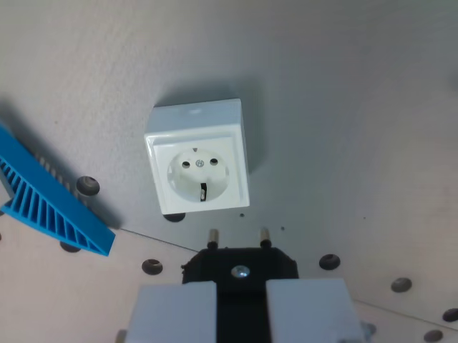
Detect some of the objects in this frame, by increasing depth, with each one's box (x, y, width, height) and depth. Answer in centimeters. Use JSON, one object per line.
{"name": "white power socket", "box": [145, 99, 105, 115], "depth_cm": 28.6}
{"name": "blue plastic part", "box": [0, 126, 115, 130], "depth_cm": 31.2}

